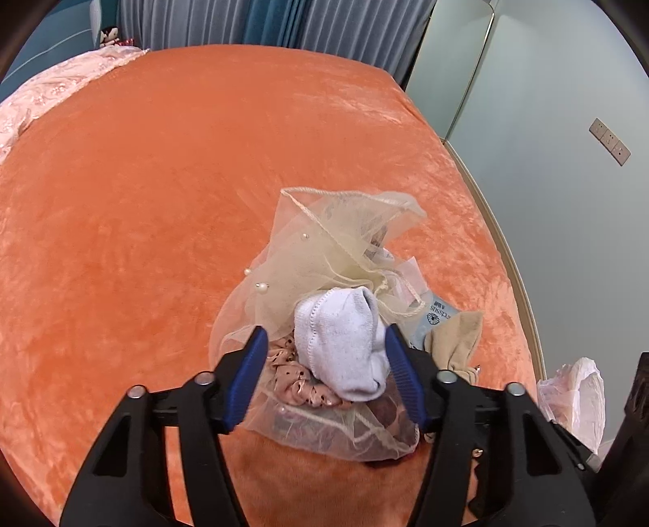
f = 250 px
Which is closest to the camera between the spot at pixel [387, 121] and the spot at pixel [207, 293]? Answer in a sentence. The spot at pixel [207, 293] is the nearer one.
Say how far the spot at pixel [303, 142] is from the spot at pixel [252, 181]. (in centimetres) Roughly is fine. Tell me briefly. Roughly 13 cm in a straight line.
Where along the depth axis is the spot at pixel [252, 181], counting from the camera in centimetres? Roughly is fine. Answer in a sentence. It's 29 cm away.
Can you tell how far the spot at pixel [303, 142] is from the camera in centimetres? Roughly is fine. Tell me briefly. About 36 cm.
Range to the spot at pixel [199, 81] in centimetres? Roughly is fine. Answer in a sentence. It's roughly 47 cm from the lens.
